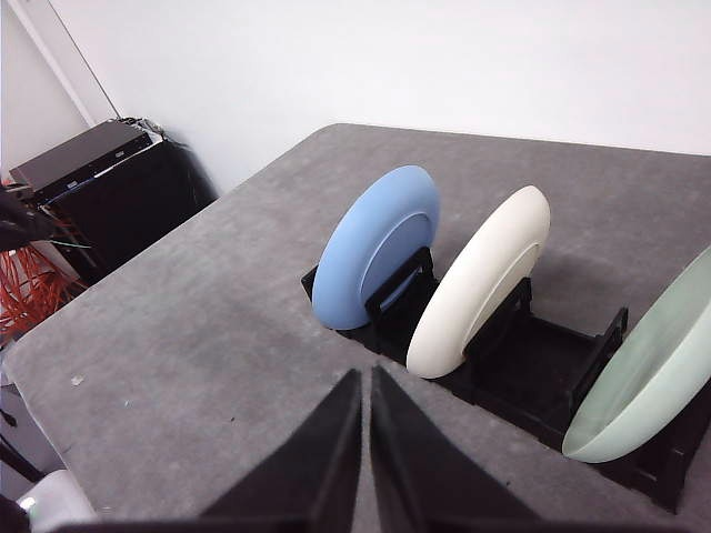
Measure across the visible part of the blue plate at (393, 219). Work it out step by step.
Actual span ~ 18.5 cm
Edges: (316, 316), (430, 178)
Apparent span = sqrt((430 - 316)**2 + (316 - 178)**2) = 179 px
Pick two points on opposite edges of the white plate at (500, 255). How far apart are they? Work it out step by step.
Actual span ~ 18.1 cm
Edges: (412, 371), (544, 198)
Apparent span = sqrt((544 - 412)**2 + (371 - 198)**2) = 218 px
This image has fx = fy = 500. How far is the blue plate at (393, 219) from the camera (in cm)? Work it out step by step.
Depth = focal length * actual span / apparent span = 500 * 18.5 / 179 = 51.7 cm
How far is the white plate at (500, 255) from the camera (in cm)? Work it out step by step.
Depth = focal length * actual span / apparent span = 500 * 18.1 / 218 = 41.5 cm
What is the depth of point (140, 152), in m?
1.64
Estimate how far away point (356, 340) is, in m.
0.59
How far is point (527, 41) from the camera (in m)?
0.73
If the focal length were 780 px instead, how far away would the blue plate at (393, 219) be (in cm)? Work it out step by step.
Depth = focal length * actual span / apparent span = 780 * 18.5 / 179 = 80.6 cm
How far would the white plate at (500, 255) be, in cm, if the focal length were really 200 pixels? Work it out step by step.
Depth = focal length * actual span / apparent span = 200 * 18.1 / 218 = 16.6 cm
